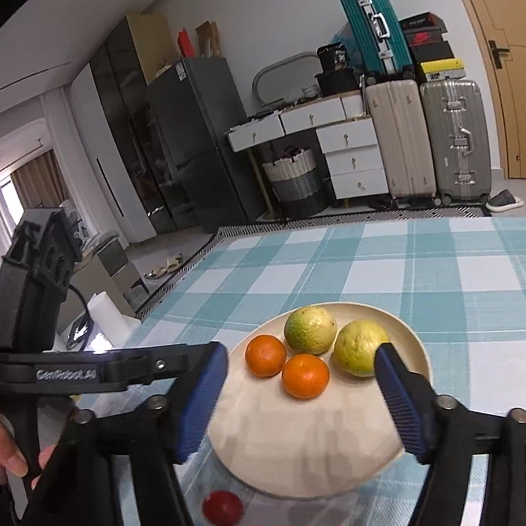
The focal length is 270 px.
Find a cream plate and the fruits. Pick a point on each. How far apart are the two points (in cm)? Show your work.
Cream plate: at (302, 440), depth ≈ 20.2 cm
Fruits: at (305, 376), depth ≈ 22.2 cm
Difference in the image plane ≈ 5.2 cm
Depth difference = 22.2 − 20.2 = 2.0 cm
Distance = √(difference in the image plane² + depth difference²) = √(5.2² + 2.0²) = 5.6 cm
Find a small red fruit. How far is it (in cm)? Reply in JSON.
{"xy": [222, 509], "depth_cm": 14.2}
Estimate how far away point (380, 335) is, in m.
0.223
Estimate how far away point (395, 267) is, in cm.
36.4
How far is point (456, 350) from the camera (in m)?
0.227
